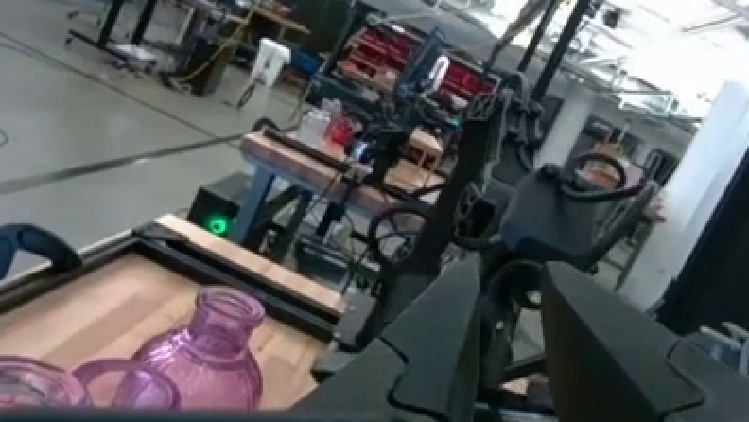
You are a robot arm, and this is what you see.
To bring the tool in line with the pink vase near (199,354), nudge it left.
Moving straight along its axis, the tool tip reaches the level of the pink vase near (199,354) after five inches.
